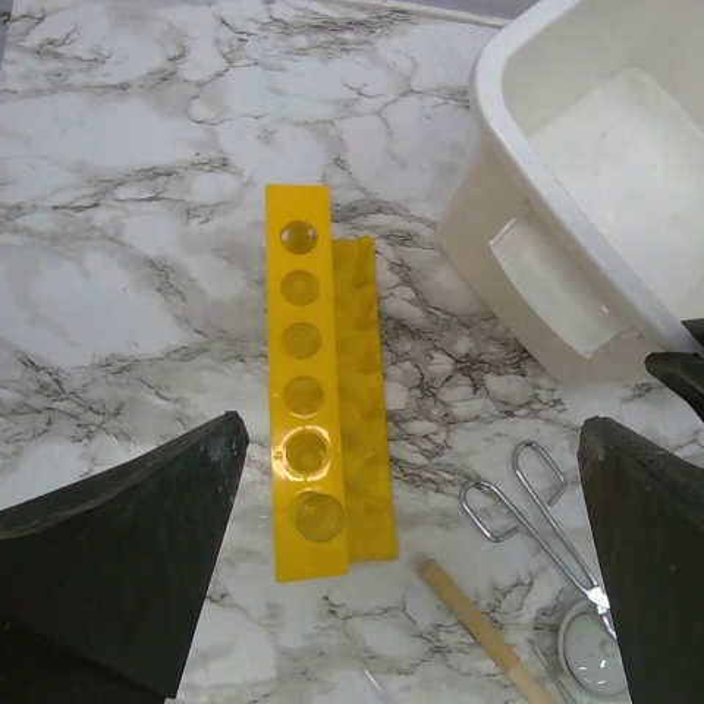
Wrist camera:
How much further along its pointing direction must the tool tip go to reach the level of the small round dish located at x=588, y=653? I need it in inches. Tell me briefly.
Still 0.5 inches.

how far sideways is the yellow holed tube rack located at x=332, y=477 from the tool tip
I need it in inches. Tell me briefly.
Estimate: 2.0 inches to the left.

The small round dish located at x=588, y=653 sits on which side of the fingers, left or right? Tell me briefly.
Right, judging by the image.

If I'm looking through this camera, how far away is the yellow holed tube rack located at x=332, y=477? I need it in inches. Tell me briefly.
About 12.4 inches.

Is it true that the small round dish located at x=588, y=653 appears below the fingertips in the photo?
Yes.

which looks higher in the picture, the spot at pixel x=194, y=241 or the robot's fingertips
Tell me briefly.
The spot at pixel x=194, y=241 is higher in the picture.

